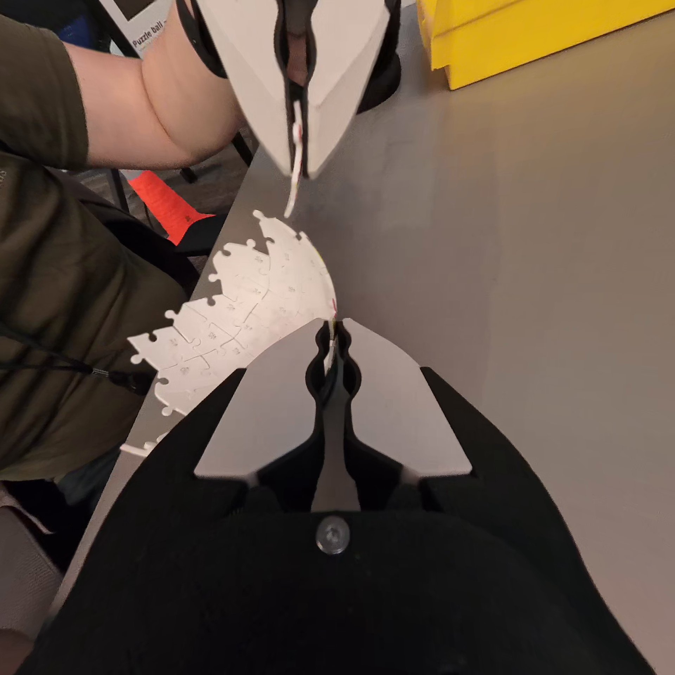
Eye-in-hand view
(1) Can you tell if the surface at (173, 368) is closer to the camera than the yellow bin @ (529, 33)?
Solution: yes
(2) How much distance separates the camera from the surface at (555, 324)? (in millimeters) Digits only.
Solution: 160
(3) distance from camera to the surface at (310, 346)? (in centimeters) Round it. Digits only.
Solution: 11
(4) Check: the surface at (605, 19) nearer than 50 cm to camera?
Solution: yes
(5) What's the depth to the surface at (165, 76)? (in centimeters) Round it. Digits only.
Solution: 26
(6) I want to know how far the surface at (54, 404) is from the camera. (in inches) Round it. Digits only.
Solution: 12
